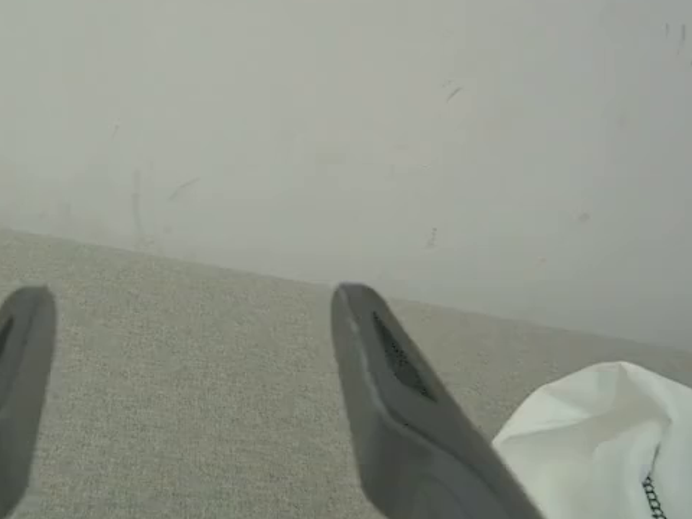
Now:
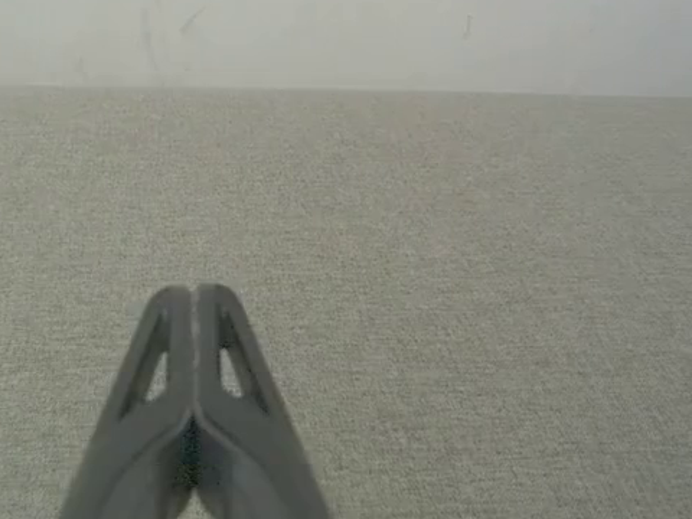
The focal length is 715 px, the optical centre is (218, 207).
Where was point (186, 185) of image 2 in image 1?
[151, 373]
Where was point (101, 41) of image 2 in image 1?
[89, 192]
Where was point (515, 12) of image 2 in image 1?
[478, 231]
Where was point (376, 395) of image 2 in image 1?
out of view
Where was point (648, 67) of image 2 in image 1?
[594, 299]
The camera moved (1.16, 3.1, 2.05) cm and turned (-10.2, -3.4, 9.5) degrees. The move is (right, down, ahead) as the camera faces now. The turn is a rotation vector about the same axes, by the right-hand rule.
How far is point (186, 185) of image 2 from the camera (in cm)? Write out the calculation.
In image 1: (151, 373)
Lens distortion: small
Without the rotation = (151, 373) rotated by (10.2, 3.4, -9.5) degrees = (212, 248)
Shift in y = 248 - 185 = 63 px
Pixels from centre = 248 - 207 = 41 px
Depth = (focal length * move down - pixels from centre * move ahead) / shift = (715 * 3.1 - 41 * 2.05) / 63 = (2216.5 - 84.05) / 63 = 2132.45 / 63 = 33.8 cm
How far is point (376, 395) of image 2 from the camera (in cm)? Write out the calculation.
In image 1: out of view, so can't triangulate
Depth by eye ~ 23.0 cm
